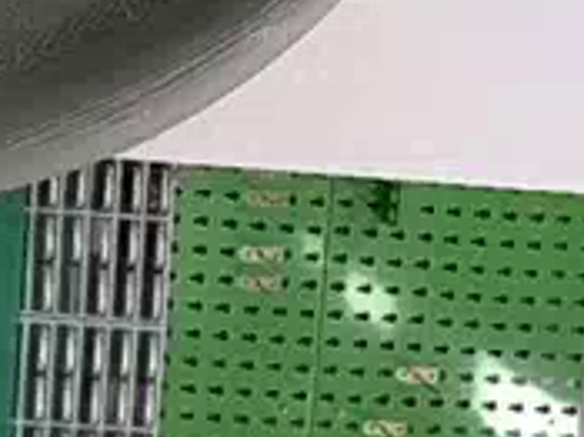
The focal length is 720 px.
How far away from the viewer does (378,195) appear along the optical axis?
4.236ft

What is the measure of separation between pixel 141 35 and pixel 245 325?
116.4 centimetres

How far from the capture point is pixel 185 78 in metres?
0.124

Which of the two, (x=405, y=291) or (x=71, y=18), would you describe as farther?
(x=405, y=291)

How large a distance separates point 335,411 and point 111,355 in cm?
43.7

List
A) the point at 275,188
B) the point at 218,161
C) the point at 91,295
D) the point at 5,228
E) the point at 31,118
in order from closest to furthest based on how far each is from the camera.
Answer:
1. the point at 31,118
2. the point at 218,161
3. the point at 5,228
4. the point at 91,295
5. the point at 275,188

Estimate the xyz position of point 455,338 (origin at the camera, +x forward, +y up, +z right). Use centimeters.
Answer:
(134.1, -20.9, 27.9)

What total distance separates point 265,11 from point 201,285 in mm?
1151

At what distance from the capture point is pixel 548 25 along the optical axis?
0.397 metres

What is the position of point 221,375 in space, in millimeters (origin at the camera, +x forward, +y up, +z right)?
(1277, -273, -127)

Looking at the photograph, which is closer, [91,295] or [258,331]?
[91,295]

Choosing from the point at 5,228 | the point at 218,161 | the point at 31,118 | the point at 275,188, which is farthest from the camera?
the point at 275,188

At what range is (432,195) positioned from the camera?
1.307m

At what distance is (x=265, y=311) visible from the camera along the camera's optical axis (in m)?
1.279

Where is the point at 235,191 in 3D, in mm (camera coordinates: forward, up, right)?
(1248, 47, -102)

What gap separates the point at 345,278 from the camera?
129.7 centimetres

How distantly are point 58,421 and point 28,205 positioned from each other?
1.093 ft

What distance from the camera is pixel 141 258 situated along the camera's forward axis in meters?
1.078

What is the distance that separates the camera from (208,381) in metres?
1.274

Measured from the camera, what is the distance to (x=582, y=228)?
4.455 ft

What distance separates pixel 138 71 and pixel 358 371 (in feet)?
4.061

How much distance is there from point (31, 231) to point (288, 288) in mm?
460

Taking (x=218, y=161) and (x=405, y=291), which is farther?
(x=405, y=291)
